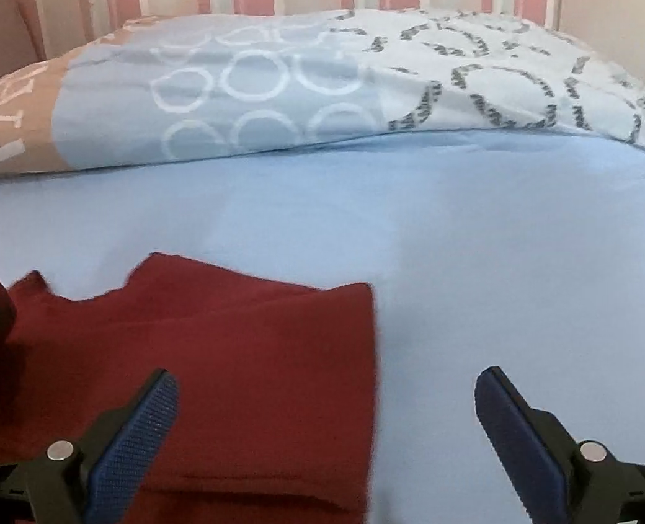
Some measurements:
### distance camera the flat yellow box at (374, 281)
The camera can't see the flat yellow box from here.

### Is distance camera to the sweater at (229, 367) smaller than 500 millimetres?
yes

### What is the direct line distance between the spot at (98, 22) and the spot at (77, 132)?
around 1158 millimetres

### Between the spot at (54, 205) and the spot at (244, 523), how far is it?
around 485 millimetres

